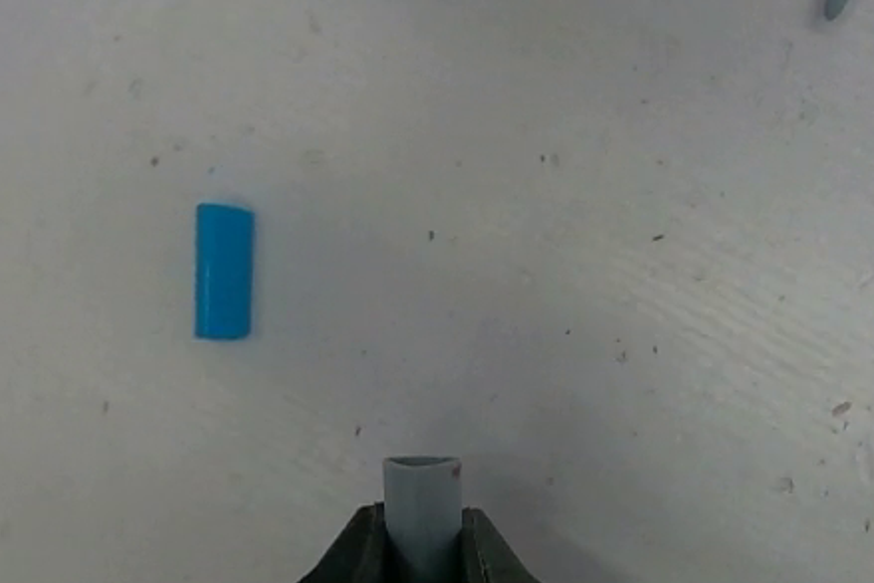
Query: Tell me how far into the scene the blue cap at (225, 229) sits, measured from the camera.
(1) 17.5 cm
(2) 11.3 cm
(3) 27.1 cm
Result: (1) 17.5 cm
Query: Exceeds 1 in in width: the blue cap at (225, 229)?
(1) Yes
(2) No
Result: (2) No
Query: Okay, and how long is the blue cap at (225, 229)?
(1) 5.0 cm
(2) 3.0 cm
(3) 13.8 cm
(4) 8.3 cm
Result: (2) 3.0 cm
